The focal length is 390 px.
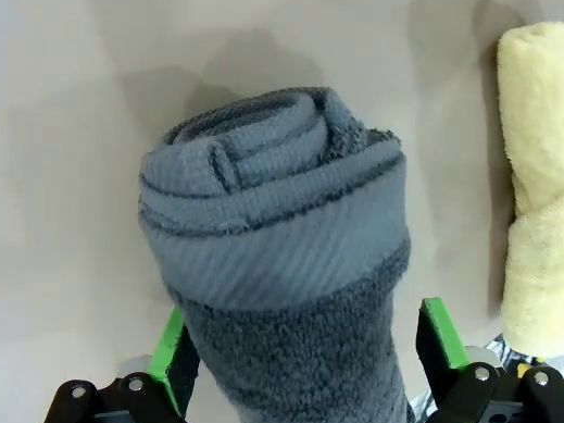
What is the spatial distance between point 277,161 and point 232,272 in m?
0.028

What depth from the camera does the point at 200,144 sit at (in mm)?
89

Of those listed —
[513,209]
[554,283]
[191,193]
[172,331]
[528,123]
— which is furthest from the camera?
[513,209]

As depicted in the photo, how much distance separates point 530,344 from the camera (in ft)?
0.751

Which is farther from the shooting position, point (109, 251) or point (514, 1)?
point (514, 1)

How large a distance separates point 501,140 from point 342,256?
0.576ft

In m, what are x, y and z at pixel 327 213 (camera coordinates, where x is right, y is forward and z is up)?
(0.011, 0.091, -0.001)

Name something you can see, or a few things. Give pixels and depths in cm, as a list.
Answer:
- dark grey towel (283, 262): 9.1 cm

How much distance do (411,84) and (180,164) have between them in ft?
0.422

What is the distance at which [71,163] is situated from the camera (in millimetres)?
129

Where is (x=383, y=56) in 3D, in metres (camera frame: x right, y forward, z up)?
(0.045, 0.162, 0.069)

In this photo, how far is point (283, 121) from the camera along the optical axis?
96 mm

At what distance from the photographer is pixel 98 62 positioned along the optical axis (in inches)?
4.76

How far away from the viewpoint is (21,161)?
12.1cm

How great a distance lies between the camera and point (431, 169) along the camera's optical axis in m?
0.194

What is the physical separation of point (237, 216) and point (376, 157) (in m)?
0.040

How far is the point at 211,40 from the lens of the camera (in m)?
0.134

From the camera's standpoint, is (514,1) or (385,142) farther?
(514,1)
